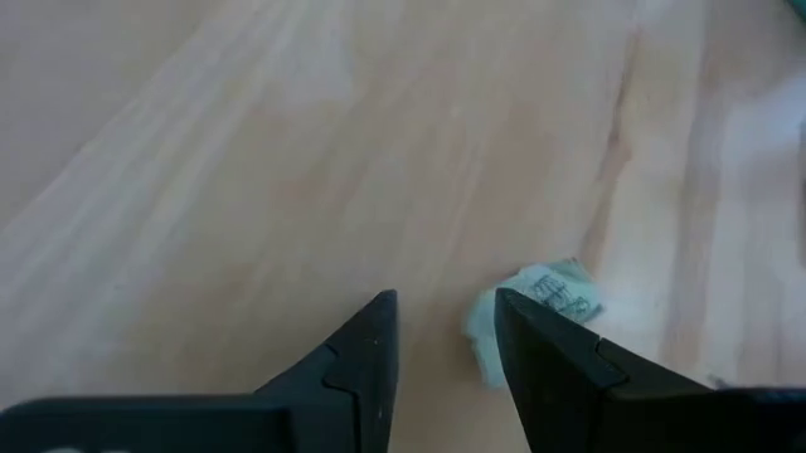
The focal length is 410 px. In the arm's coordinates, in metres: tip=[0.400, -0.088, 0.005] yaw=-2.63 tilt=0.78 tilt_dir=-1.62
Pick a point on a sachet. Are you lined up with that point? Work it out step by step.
Sachet: pixel (484, 341)
Where the gripper would land if lowered straight down: (434, 303)
Offset right in the image ≈ 0.015 m
Offset up in the image ≈ -0.011 m
Image right, in the arm's axes = (cos(yaw), sin(yaw)) = (cos(-2.63), sin(-2.63)) = (-0.872, -0.490)
Image up, in the arm's axes = (-sin(yaw), cos(yaw)) = (0.490, -0.872)
Move = offset right × image right + offset up × image up = 0.015 × (-0.872, -0.490) + (-0.011) × (0.490, -0.872) = (-0.018, 0.002) m
Goal = tip + move = (0.400, -0.088) + (-0.018, 0.002) = (0.382, -0.086) m
Distance to move = √((-0.018)² + 0.002²) = 0.018 m
Lined up (within 0.02 m)? 0.018 < 0.02, so yes
